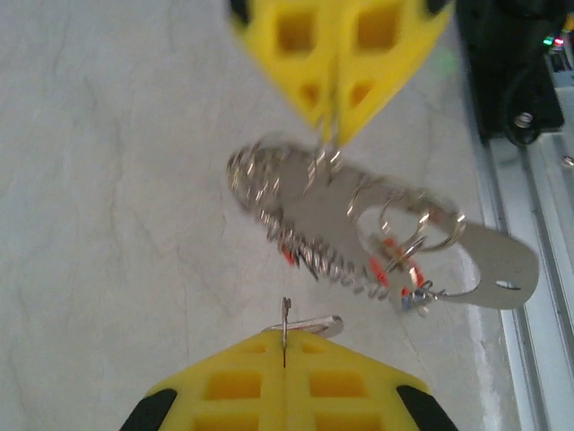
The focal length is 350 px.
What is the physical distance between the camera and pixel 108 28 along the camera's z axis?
50.0 centimetres

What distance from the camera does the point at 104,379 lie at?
308 millimetres

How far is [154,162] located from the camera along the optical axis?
0.390 meters

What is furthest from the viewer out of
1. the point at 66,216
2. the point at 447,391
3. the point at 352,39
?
the point at 66,216

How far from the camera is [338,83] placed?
85 mm

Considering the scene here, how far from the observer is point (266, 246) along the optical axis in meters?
0.329

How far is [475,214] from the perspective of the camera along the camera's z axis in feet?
1.005

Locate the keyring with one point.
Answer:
[345, 224]

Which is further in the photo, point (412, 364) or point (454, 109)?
point (454, 109)

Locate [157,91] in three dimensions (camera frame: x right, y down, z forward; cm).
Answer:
(-15.4, -15.5, 43.3)

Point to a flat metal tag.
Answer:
(488, 265)

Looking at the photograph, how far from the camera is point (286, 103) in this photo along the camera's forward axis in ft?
1.282

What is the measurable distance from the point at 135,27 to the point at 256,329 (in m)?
0.448

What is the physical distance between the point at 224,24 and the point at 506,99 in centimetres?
34.6

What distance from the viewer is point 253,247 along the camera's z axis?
13.03 inches

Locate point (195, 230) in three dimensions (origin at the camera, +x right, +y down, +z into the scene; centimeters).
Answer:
(-8.5, 1.4, 34.9)

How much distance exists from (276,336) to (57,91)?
523 mm

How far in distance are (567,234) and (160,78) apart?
0.458 metres

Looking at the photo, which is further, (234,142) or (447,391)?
(234,142)
